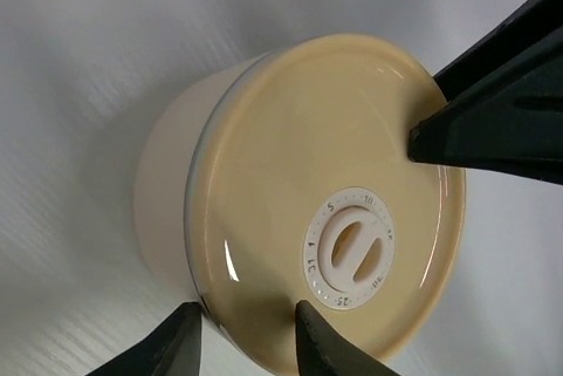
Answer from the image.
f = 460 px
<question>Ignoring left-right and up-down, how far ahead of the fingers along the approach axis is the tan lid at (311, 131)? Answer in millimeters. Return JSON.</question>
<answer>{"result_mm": 34}</answer>
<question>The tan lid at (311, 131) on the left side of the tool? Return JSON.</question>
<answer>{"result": false}</answer>
